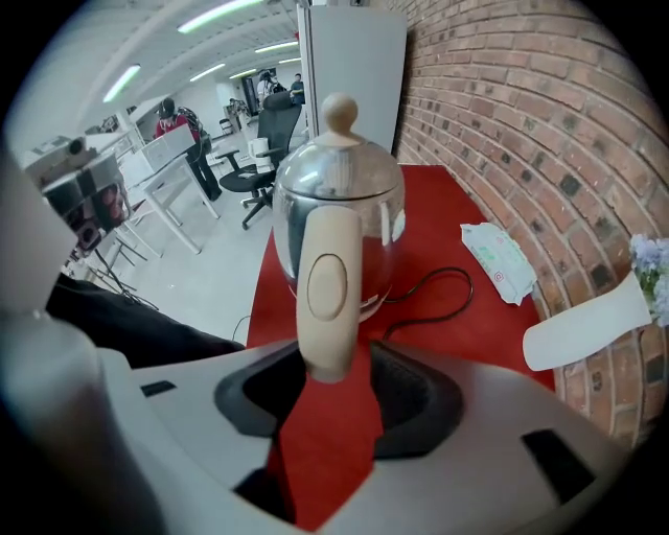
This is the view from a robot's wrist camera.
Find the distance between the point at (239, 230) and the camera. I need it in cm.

140.4 centimeters

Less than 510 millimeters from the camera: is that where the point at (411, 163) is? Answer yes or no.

No

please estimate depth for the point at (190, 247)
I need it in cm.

119.0 centimeters

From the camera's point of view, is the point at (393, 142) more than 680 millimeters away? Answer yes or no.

Yes

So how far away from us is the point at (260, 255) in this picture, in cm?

122.7 centimeters

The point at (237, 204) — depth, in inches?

65.1 inches

